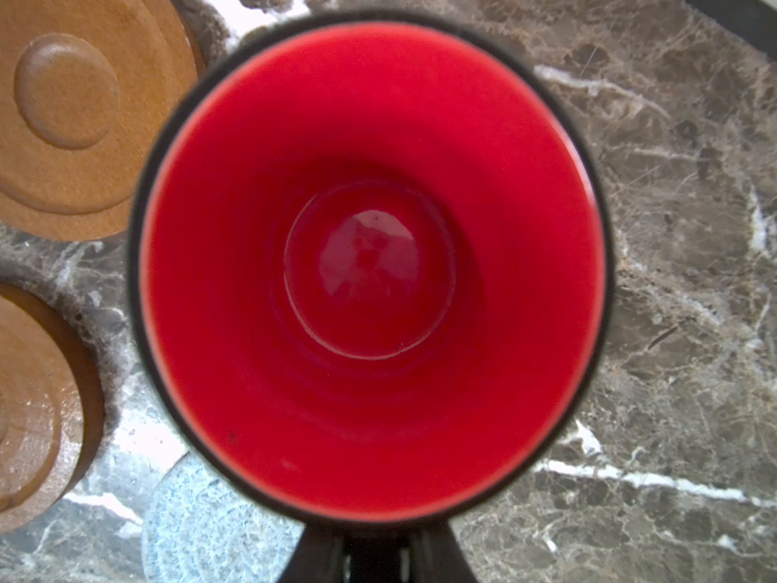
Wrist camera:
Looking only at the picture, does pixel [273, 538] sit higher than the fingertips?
no
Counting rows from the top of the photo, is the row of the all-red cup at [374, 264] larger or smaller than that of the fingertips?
smaller
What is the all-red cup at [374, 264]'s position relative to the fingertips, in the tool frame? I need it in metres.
0.001 to the right, 0.036 up, 0.063 forward
